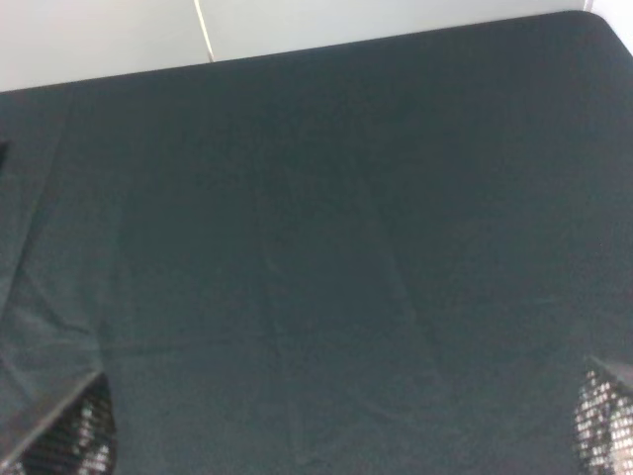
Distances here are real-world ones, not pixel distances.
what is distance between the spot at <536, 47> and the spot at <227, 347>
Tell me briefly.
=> Somewhere around 449 mm.
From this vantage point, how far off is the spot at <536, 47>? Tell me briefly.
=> 630 mm from the camera.
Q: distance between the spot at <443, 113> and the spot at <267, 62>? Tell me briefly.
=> 206 mm or so.
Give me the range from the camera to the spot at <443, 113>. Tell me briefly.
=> 573 mm.
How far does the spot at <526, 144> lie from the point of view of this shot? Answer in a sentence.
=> Its depth is about 531 mm.
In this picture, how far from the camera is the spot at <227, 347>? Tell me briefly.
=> Somewhere near 423 mm.
